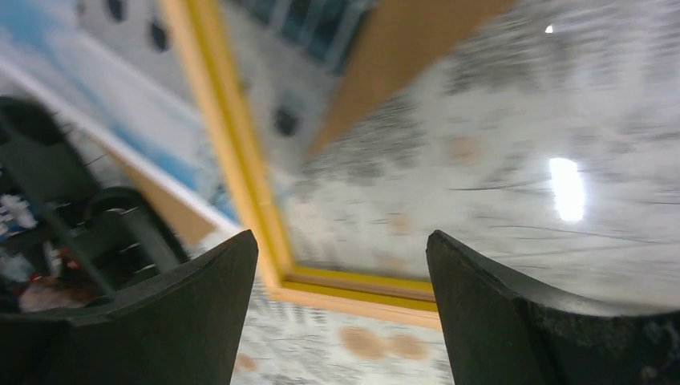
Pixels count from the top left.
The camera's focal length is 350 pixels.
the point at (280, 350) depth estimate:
14 inches
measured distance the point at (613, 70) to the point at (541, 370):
5 inches
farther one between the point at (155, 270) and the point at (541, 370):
the point at (155, 270)
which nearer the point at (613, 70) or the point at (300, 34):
the point at (613, 70)
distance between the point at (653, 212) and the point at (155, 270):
14 inches
